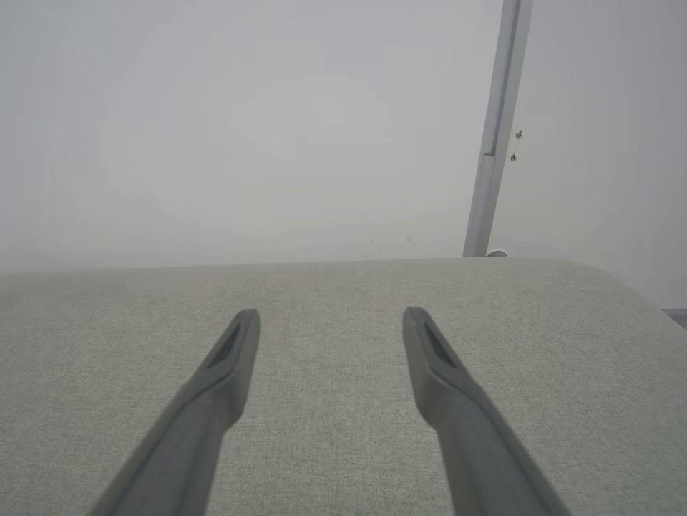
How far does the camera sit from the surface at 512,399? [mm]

about 270 millimeters

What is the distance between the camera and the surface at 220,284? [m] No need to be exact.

about 0.41 meters

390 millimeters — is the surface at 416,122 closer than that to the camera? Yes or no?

no

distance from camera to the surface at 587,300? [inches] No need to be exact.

about 16 inches

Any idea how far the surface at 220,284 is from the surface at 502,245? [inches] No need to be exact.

about 22 inches

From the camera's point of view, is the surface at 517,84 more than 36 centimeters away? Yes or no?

yes

